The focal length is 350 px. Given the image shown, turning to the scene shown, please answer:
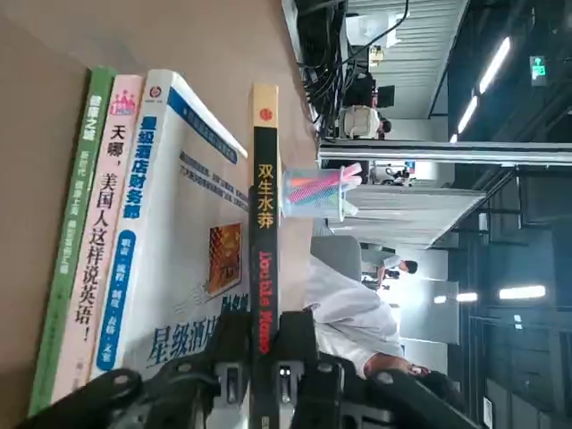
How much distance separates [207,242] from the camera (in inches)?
8.45

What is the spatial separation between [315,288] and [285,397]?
3.207 feet

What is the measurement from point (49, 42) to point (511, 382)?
18.444 feet

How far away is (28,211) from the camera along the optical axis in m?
0.15

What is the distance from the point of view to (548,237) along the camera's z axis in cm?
388.5

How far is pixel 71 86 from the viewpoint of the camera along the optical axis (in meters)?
0.16

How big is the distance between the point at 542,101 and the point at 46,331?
4.81 metres

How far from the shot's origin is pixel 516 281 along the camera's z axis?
446.0 centimetres

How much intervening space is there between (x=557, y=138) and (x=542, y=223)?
3.313 ft

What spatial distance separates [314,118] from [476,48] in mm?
5581

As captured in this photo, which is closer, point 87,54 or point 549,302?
point 87,54

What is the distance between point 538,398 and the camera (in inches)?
152.91

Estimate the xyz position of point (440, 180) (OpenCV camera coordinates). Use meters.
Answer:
(2.304, -0.580, 5.242)

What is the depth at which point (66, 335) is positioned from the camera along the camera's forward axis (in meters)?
0.15

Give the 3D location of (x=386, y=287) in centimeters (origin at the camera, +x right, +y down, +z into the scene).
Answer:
(164.0, 116.0, 579.0)

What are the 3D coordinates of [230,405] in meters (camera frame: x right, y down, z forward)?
(-0.018, 0.059, 0.108)

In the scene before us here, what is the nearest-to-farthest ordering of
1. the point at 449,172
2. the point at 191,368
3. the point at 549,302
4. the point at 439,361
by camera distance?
the point at 191,368
the point at 549,302
the point at 449,172
the point at 439,361

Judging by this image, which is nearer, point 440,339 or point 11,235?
point 11,235

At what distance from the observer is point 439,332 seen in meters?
5.53

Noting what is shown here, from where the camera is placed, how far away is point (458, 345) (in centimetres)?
538.7

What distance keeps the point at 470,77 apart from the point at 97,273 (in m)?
6.16

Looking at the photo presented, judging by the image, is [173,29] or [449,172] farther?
[449,172]

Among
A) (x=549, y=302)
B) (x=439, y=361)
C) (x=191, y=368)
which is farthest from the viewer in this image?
(x=439, y=361)
